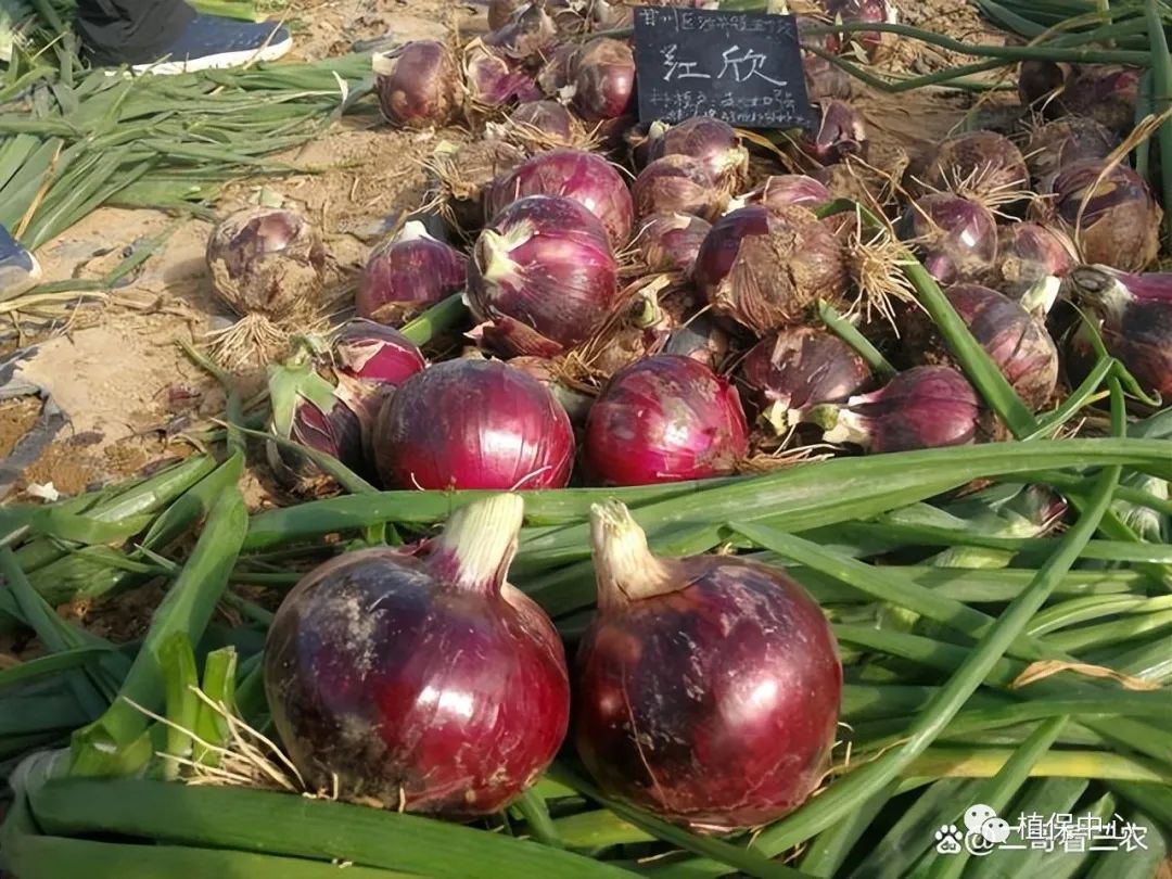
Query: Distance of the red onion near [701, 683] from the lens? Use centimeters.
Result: About 49.6 centimeters.
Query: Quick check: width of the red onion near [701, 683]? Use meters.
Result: About 0.094 meters.
